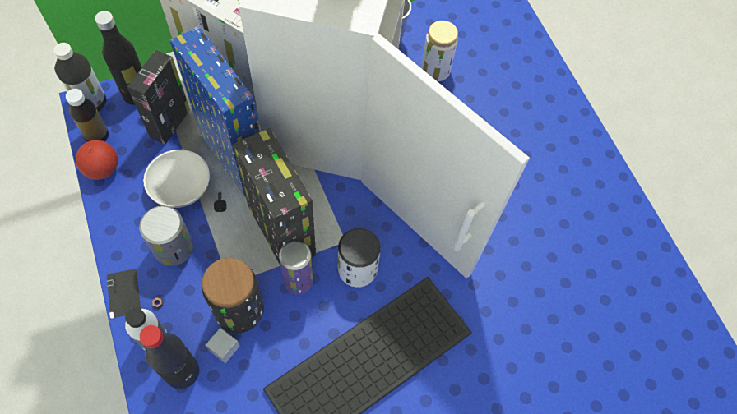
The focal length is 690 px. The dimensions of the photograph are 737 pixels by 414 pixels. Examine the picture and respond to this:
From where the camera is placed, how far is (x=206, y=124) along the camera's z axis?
128.0 centimetres

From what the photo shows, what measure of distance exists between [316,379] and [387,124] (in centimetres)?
45.2

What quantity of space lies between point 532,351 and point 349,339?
330 millimetres

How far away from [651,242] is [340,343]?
25.17 inches

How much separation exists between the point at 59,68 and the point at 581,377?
1.12m

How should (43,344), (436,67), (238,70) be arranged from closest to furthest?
(238,70), (436,67), (43,344)

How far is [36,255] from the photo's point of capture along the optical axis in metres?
2.17

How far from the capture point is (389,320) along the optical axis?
1.24 m

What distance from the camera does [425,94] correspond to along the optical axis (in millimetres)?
976

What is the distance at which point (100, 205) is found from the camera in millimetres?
1333

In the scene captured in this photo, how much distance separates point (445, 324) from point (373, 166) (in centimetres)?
31.6

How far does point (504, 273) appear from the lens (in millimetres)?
1306

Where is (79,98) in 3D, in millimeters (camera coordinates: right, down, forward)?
(-533, -201, 1275)

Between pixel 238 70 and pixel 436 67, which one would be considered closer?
pixel 238 70

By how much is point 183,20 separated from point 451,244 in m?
0.64

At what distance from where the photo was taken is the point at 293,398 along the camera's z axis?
3.853 feet

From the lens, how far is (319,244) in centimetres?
131.6

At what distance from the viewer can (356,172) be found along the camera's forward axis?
1359 mm

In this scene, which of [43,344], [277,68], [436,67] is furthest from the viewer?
[43,344]

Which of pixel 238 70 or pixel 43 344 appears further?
pixel 43 344

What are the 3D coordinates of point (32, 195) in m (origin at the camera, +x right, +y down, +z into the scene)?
(-1.098, -0.036, 2.263)

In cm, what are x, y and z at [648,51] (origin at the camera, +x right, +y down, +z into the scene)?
(106.8, -59.5, 264.1)
